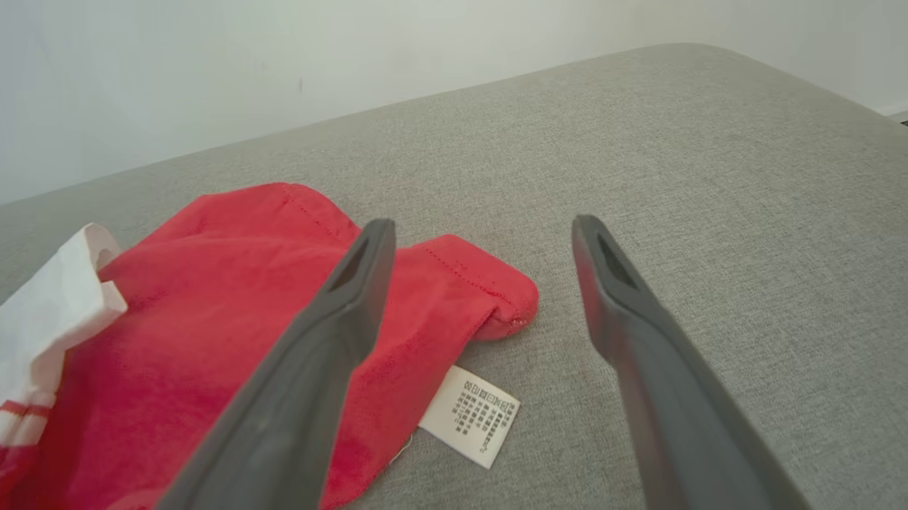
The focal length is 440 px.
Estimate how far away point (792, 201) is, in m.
0.237
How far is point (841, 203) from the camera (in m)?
0.231
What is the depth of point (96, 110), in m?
0.562
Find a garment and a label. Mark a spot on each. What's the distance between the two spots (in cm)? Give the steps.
Garment: at (217, 311), depth ≈ 18.9 cm
Label: at (470, 413), depth ≈ 17.1 cm
Difference across the image ≈ 11.7 cm
Depth difference = 18.9 - 17.1 = 1.8 cm
Distance = √(difference across the image² + depth difference²) = √(11.7² + 1.8²) = 11.8 cm
